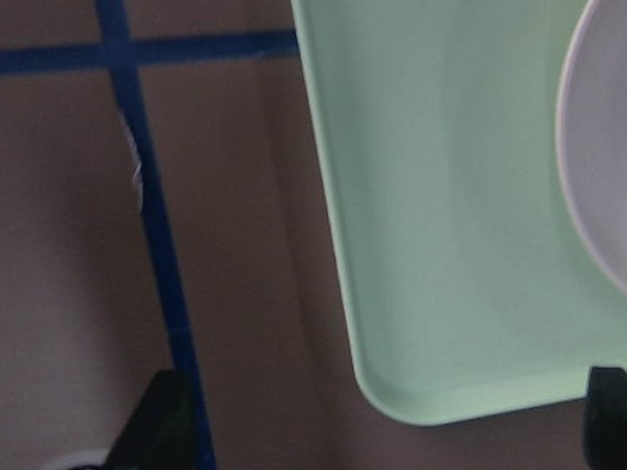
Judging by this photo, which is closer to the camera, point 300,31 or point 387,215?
point 300,31

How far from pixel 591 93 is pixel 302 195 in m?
0.122

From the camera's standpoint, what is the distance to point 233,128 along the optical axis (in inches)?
10.06

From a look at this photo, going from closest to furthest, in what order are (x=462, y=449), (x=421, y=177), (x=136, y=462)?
(x=136, y=462) < (x=421, y=177) < (x=462, y=449)

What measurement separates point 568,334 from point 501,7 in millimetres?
147

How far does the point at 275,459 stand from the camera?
296 millimetres

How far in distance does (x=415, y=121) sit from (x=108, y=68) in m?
0.119

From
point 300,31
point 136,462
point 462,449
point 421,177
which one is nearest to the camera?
point 136,462

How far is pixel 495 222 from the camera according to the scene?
0.906 feet

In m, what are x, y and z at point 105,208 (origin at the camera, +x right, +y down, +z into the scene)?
(-0.081, -0.010, 0.258)

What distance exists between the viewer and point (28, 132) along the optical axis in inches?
9.77

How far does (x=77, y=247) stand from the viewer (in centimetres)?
26.1

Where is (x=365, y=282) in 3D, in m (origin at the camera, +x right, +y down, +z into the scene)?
(0.022, 0.020, 0.277)

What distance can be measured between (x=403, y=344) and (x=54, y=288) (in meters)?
0.146

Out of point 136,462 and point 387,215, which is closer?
point 136,462

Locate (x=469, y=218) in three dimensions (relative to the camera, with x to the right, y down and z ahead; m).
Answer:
(0.066, -0.007, 0.274)

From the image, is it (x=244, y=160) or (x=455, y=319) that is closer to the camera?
(x=244, y=160)

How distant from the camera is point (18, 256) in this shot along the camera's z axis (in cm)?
25.9

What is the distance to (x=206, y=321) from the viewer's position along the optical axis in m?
0.275

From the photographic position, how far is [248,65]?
25.0cm

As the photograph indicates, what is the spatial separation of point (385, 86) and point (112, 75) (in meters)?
0.103

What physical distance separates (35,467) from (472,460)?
195 mm

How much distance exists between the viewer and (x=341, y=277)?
269mm
